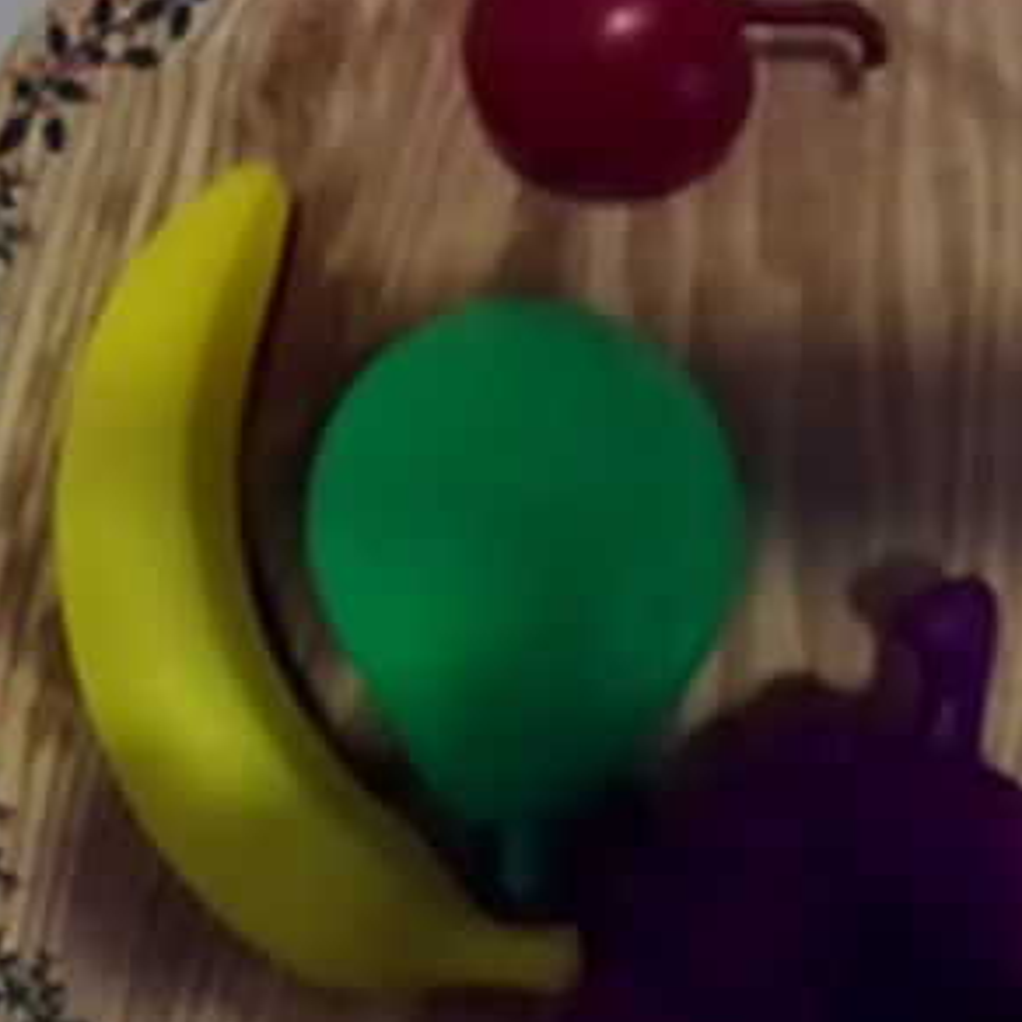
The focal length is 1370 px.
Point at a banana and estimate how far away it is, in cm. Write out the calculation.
Position in the image: (292, 848)
Opposite edges: (122, 279), (392, 985)
Apparent size = √((392 - 122)² + (985 - 279)²) = 756 px
True size ≈ 12.8 cm
Depth = focal length × true size / apparent size = 1370 × 12.8 / 756 = 23.2 cm
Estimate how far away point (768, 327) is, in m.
0.23
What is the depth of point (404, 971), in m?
0.22
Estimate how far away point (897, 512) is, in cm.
22.2
